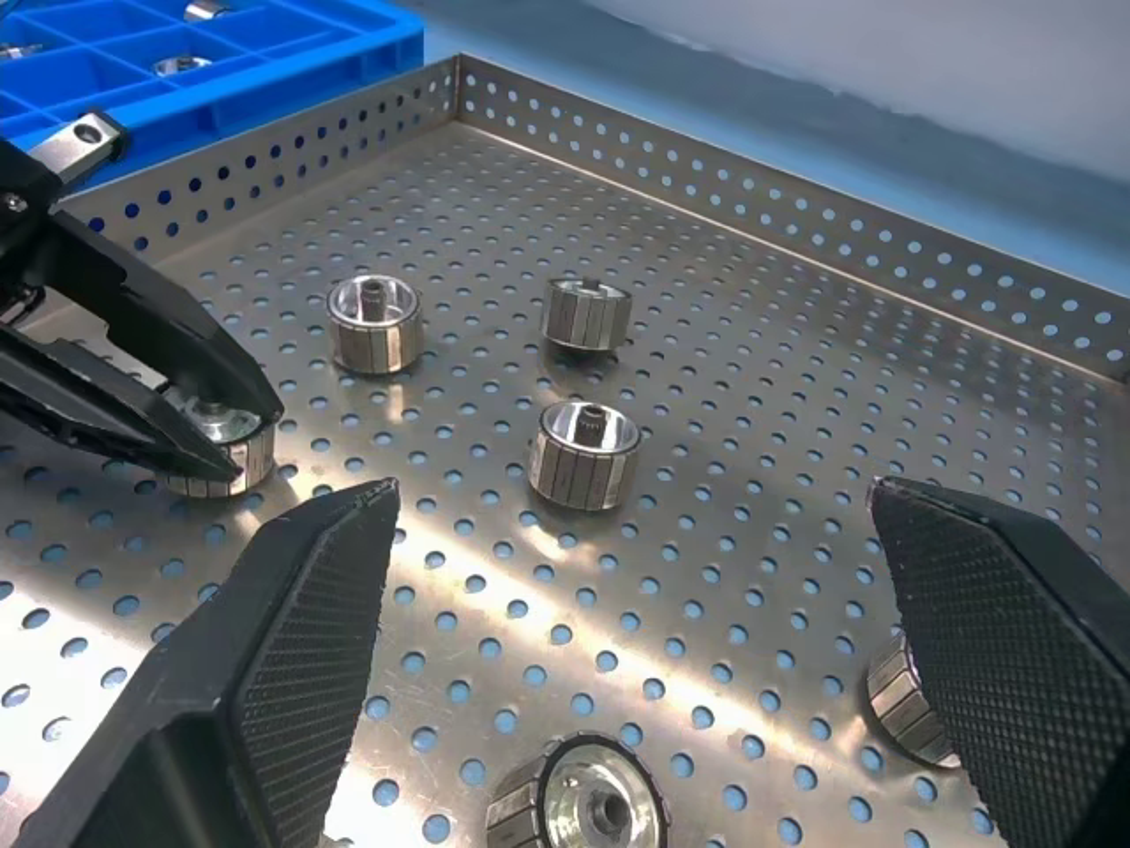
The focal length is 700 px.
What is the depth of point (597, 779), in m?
0.164
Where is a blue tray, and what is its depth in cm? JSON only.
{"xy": [343, 48], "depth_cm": 37.5}
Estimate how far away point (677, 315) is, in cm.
35.7
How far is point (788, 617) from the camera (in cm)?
24.1
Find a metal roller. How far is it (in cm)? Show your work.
Position in the image: (587, 446)
Opposite edges: (573, 507), (594, 403)
Span in pixels = √((594 − 573)² + (507 − 403)²) = 106 px
Actual span ≈ 3.9 cm
Depth = focal length × actual span ÷ span in pixels = 700 × 3.9 ÷ 106 = 25.8 cm
